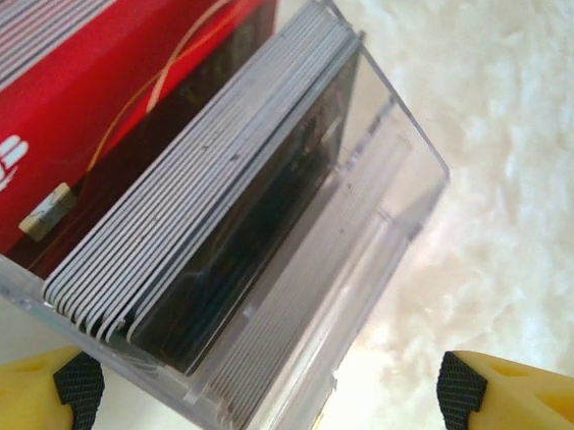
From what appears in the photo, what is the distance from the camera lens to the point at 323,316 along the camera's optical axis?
15.3 centimetres

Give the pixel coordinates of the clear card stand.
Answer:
(397, 158)

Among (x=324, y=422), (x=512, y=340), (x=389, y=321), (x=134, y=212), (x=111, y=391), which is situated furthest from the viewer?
(x=512, y=340)

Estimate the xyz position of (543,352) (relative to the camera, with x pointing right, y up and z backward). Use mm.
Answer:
(130, -69, -206)

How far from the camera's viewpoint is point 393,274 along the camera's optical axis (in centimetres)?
17.3

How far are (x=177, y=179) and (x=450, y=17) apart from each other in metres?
0.212

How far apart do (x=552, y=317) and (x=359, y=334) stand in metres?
0.122

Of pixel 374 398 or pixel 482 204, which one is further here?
pixel 482 204

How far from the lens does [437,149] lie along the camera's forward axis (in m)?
0.199

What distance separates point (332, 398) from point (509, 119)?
17.9 centimetres

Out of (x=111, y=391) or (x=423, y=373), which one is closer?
(x=111, y=391)

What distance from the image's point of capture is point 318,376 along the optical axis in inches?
5.82

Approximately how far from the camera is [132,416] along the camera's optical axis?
0.392 feet

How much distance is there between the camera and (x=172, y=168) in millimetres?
69

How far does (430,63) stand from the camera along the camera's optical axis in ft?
0.681

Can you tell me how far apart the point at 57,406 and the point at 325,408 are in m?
0.101

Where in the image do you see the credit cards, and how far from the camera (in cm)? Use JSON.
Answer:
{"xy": [203, 189], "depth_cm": 6.9}

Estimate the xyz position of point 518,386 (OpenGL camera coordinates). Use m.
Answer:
(0.041, -0.031, -0.073)

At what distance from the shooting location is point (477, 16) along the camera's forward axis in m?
0.232
